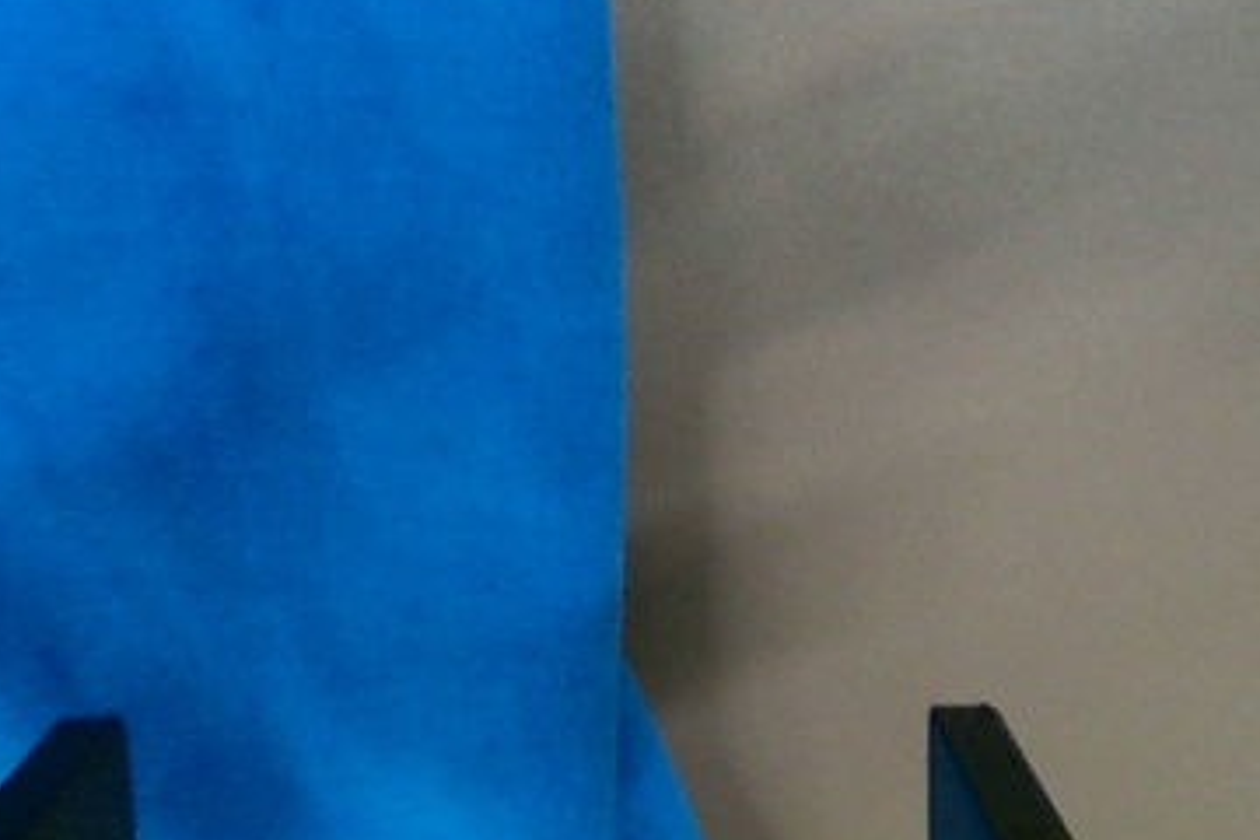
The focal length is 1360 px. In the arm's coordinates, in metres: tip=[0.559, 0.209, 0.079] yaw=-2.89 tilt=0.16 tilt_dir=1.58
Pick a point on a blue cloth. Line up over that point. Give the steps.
Blue cloth: at (99, 124)
Going straight down, the gripper lands at: (570, 488)
Gap right in the picture ≈ -0.080 m
Gap up in the picture ≈ 0.060 m
Picture right, in the arm's axes = (cos(yaw), sin(yaw)) = (cos(-2.89), sin(-2.89)) = (-0.969, -0.249)
Picture up, in the arm's axes = (-sin(yaw), cos(yaw)) = (0.249, -0.969)
Move = gap right × picture right + gap up × picture up = -0.080 × (-0.969, -0.249) + 0.060 × (0.249, -0.969) = (0.092, -0.038) m
New position = tip + move = (0.559, 0.209) + (0.092, -0.038) = (0.651, 0.171) m
Distance to move = √(0.092² + (-0.038)²) = 0.100 m
Lined up before moving (within 0.02 m)? 0.100 ≥ 0.02, so no
